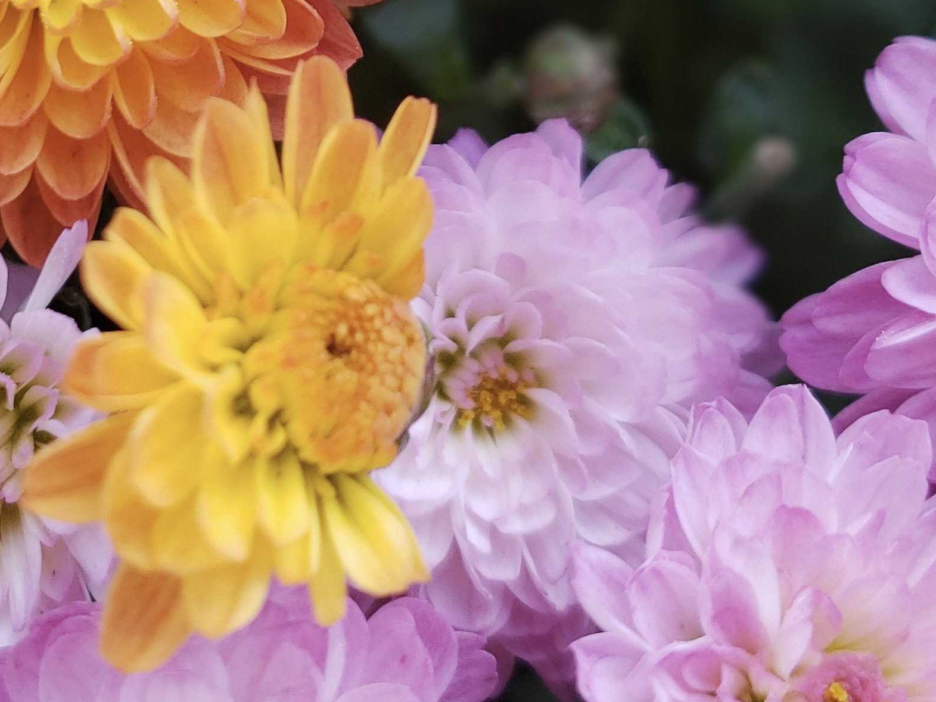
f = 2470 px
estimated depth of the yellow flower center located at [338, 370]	0.155 m
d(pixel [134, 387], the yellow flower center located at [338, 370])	0.013 m
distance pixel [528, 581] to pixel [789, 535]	0.019 m
